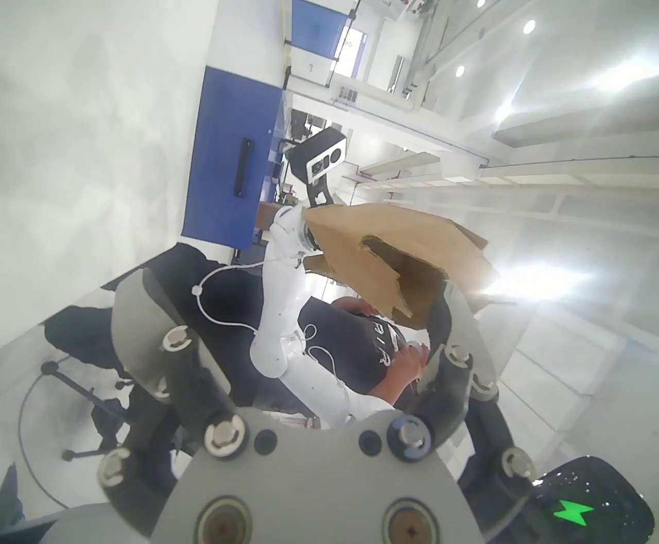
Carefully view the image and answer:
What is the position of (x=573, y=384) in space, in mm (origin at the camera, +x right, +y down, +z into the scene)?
(4197, 1859, 3737)

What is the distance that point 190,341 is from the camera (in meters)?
0.080

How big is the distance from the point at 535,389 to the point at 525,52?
596.1cm

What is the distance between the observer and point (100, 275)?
0.315 meters

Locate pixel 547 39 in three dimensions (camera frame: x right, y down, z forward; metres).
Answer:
(3.608, -3.686, 3.362)

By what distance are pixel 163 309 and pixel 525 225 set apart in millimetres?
6506

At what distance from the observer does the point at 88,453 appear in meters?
1.237

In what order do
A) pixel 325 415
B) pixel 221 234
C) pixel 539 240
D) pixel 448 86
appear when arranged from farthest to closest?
1. pixel 448 86
2. pixel 539 240
3. pixel 221 234
4. pixel 325 415

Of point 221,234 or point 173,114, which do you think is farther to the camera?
point 221,234

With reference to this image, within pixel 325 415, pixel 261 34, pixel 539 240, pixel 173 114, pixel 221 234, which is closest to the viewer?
pixel 173 114

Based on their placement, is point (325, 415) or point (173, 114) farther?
point (325, 415)

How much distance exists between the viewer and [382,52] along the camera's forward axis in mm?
5596

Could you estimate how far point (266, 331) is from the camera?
1.745 ft

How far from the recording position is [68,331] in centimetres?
69.0

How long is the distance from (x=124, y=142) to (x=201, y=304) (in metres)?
0.566

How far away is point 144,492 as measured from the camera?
57 millimetres

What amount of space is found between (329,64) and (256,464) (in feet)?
20.489

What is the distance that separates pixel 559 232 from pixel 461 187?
2.712 m

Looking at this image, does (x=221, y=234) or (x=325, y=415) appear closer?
(x=325, y=415)

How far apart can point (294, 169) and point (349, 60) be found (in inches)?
282.87

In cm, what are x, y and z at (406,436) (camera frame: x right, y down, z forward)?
(2.1, 3.9, 5.8)

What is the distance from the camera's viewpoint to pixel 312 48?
4.380 meters

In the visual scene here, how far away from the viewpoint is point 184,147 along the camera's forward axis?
0.471 meters
